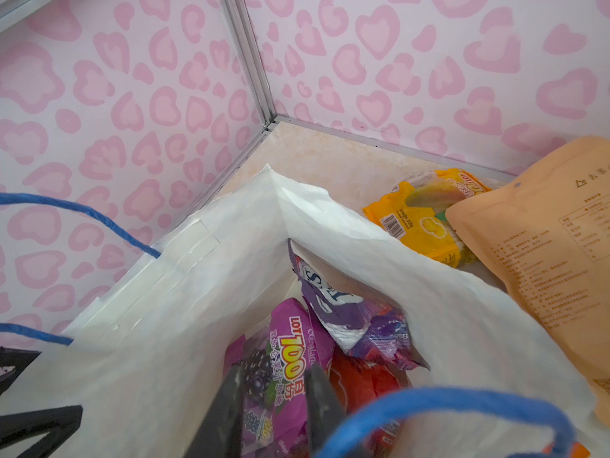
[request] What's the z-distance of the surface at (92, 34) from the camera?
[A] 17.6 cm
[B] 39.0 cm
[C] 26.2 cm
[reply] [B]
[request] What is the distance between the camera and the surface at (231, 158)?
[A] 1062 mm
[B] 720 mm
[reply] [B]
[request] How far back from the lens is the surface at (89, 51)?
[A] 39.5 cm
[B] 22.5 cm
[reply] [A]
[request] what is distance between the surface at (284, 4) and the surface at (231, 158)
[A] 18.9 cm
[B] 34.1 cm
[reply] [B]
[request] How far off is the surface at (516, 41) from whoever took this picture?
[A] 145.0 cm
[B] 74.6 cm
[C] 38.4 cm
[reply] [C]
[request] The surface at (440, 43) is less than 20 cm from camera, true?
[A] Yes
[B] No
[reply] [B]
